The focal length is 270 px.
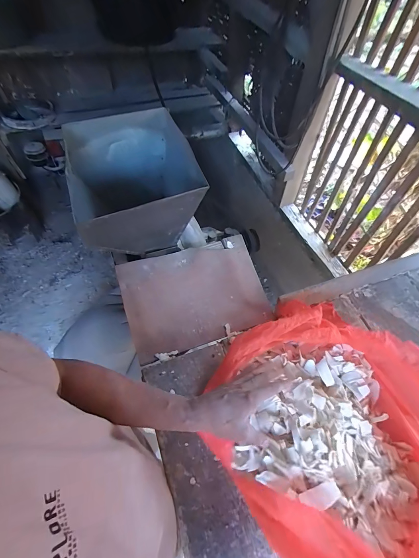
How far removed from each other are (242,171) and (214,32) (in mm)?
691

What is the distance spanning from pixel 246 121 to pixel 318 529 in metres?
1.590

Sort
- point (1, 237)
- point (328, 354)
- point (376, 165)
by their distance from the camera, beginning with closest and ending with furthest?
1. point (328, 354)
2. point (376, 165)
3. point (1, 237)

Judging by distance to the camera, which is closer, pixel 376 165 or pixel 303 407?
pixel 303 407

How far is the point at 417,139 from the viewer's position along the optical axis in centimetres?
71.8

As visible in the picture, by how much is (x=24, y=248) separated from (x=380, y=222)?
5.902 feet

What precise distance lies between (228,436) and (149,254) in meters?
0.416

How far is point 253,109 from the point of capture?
140.3cm

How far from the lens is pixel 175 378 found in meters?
0.519

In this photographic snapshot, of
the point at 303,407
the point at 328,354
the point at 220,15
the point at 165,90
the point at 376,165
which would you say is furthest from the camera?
the point at 165,90

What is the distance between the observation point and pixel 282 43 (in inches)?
33.86

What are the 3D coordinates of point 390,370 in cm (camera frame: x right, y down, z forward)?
(35.8, 18.0, 52.6)

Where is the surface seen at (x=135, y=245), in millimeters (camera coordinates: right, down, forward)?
(-157, -70, 562)

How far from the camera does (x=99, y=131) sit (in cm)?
53.7

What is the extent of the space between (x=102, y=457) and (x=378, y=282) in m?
0.704

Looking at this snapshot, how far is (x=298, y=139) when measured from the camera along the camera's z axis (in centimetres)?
98.0

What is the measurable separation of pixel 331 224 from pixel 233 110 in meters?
0.742

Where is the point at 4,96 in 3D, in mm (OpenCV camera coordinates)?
(-1197, -1067, 1554)

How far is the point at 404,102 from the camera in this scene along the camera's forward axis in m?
0.648

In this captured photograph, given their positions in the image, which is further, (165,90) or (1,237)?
(165,90)

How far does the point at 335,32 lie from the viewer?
0.681m

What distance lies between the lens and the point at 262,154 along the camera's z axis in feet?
4.471

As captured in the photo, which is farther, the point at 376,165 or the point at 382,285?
the point at 376,165
